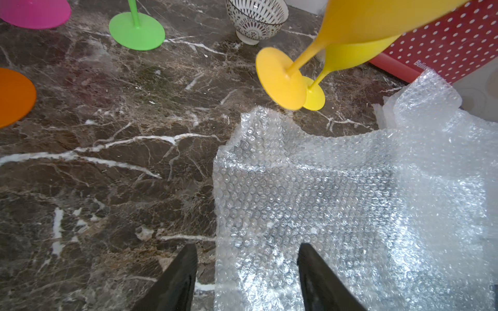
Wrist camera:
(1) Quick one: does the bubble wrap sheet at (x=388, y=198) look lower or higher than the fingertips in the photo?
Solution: The bubble wrap sheet at (x=388, y=198) is higher in the photo.
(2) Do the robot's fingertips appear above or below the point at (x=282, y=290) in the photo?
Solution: The robot's fingertips appear above the point at (x=282, y=290) in the photo.
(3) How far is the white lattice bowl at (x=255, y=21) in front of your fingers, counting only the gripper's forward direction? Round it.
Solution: Close to 26 cm.
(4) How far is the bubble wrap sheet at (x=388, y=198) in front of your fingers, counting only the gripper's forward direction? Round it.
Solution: Close to 17 cm.
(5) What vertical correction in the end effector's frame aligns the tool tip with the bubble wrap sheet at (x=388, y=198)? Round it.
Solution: Move 10 cm down.
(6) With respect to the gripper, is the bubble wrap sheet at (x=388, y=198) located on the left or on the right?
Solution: Should be right.
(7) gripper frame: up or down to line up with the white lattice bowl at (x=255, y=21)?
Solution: You'd move up.
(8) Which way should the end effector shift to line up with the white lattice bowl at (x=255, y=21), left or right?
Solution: It's right for the white lattice bowl at (x=255, y=21).
